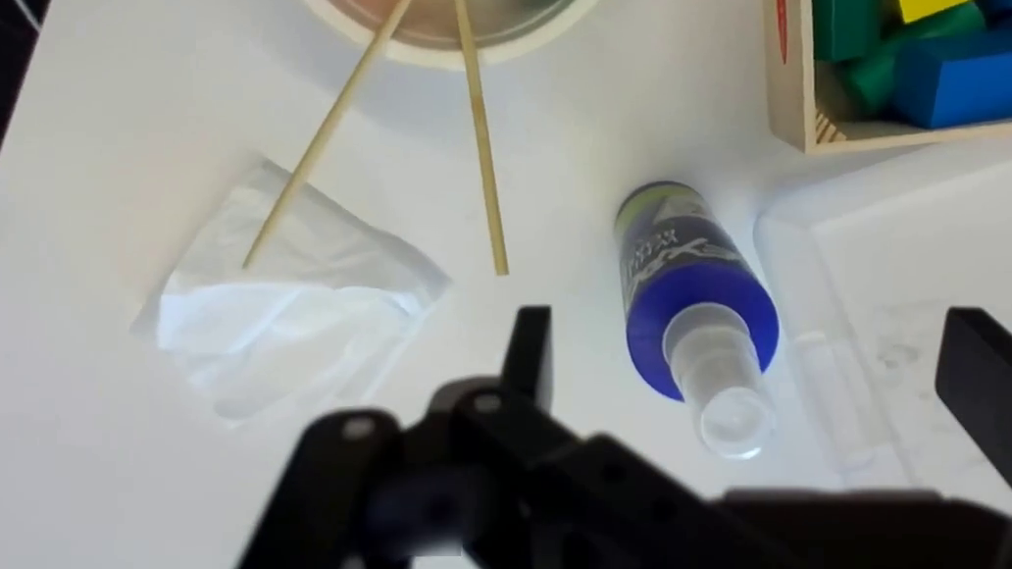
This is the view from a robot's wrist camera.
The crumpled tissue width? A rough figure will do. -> Roughly 11 centimetres
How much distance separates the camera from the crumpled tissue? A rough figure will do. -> Roughly 35 centimetres
